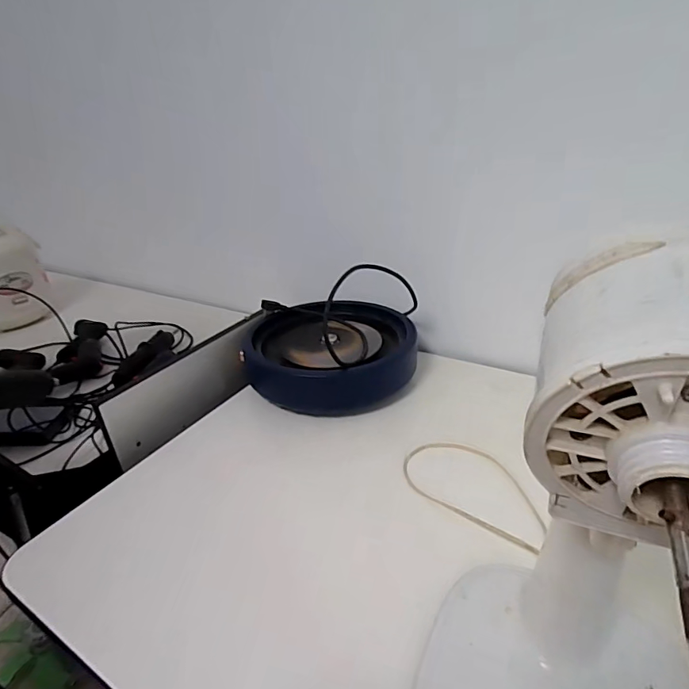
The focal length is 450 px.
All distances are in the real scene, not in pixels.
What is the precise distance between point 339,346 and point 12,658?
1.097m

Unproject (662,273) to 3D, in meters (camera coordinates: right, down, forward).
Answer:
(0.134, -0.029, 0.196)

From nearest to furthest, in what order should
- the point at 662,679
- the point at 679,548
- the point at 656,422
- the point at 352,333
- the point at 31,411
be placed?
the point at 679,548
the point at 656,422
the point at 662,679
the point at 31,411
the point at 352,333

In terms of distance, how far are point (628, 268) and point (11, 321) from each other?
1223mm

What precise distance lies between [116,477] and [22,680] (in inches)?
33.57

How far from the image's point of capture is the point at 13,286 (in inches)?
39.43

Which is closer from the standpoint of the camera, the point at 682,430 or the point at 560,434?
the point at 682,430

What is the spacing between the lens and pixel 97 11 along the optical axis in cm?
106.5

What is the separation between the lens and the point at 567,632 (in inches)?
13.16

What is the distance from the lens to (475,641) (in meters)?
0.357

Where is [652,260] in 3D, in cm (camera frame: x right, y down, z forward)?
(13.8, -3.7, 20.8)

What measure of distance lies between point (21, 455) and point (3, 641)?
730 mm

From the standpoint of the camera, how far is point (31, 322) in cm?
107.5

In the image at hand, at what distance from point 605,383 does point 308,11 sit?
1.491 m

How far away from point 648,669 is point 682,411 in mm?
288

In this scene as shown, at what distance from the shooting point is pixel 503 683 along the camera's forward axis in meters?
0.331

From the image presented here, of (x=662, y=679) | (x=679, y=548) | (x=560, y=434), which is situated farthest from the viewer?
(x=662, y=679)

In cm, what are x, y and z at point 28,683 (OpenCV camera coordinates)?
(-75.0, 80.3, 101.7)

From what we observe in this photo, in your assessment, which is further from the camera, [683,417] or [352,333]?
[352,333]

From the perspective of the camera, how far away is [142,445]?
0.700 meters

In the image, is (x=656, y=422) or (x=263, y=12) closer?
(x=656, y=422)

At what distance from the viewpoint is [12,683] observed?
1003 millimetres

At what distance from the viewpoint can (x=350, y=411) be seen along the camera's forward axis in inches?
28.09
